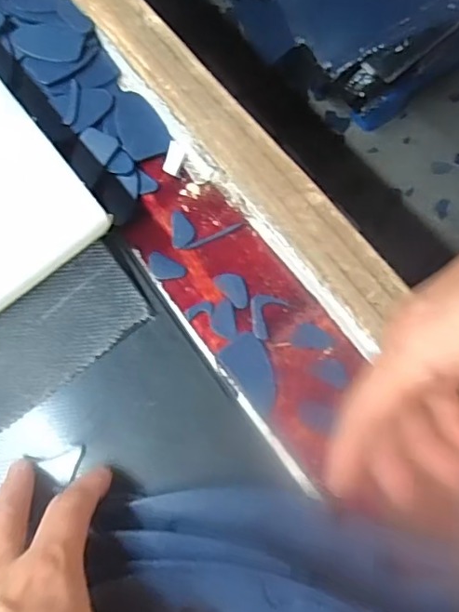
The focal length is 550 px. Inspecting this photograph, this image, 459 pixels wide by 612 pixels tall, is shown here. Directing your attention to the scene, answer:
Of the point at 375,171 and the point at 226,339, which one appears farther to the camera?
the point at 375,171

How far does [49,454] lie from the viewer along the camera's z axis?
281 millimetres

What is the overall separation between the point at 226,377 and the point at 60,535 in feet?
0.37

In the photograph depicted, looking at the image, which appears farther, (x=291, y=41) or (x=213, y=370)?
(x=291, y=41)

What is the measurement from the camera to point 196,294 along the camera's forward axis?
305 millimetres

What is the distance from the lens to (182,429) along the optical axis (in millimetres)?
290

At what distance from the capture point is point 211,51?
1394 millimetres

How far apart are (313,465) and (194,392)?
0.225 feet

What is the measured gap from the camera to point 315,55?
1.07m

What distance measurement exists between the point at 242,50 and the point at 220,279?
50.22 inches

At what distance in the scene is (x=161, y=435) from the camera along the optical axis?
11.36 inches

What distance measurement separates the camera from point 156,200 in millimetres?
315

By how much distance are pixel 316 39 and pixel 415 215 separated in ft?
1.57

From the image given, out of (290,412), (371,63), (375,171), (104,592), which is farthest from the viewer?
(375,171)

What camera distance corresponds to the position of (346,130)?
1.38 m

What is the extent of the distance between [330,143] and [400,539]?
121.9 centimetres

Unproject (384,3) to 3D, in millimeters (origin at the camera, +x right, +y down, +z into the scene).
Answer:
(301, -584, 1022)

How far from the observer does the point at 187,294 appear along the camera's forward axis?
0.30 meters

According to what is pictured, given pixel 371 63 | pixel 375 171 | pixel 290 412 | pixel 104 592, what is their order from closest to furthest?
pixel 104 592, pixel 290 412, pixel 371 63, pixel 375 171

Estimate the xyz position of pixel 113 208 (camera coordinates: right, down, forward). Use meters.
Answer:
(-0.067, -0.056, 0.309)

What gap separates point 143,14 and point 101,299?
0.578ft

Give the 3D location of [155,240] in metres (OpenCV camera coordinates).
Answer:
(-0.042, -0.038, 0.311)
